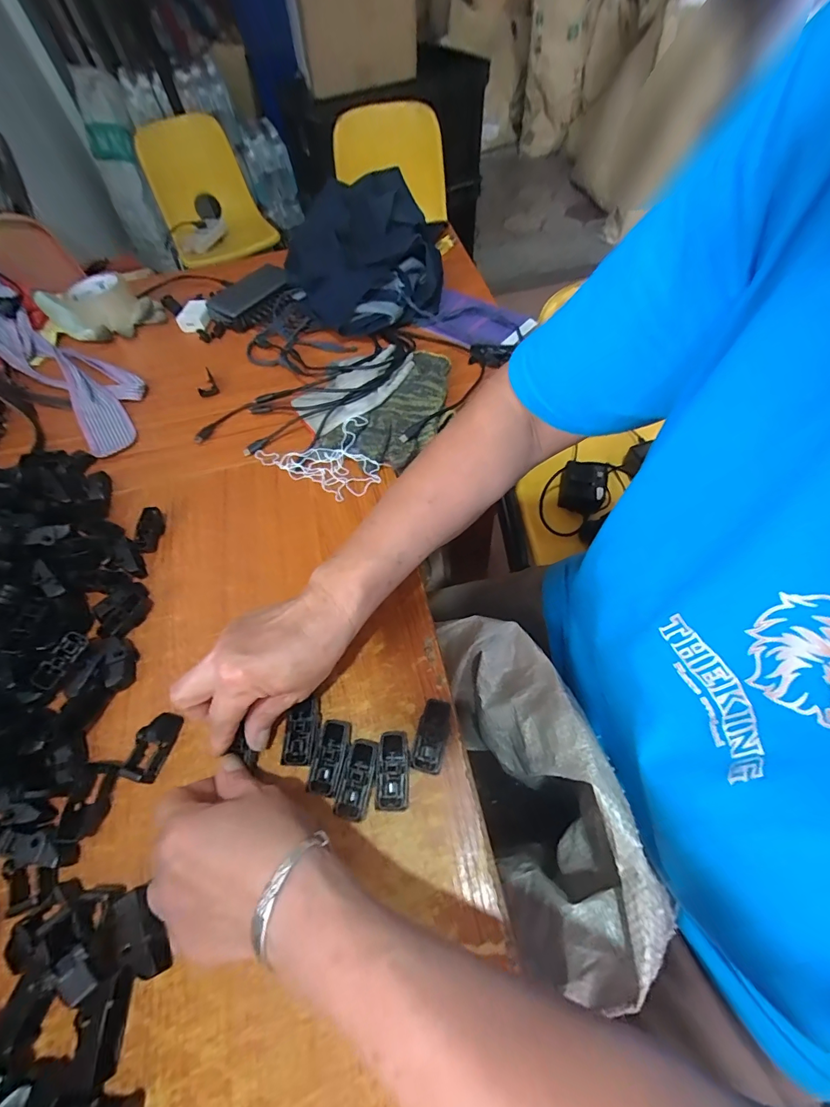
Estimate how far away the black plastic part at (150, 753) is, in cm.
33.3
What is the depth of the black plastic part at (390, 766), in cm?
31.1
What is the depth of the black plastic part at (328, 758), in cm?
31.6
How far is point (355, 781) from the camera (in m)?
0.30
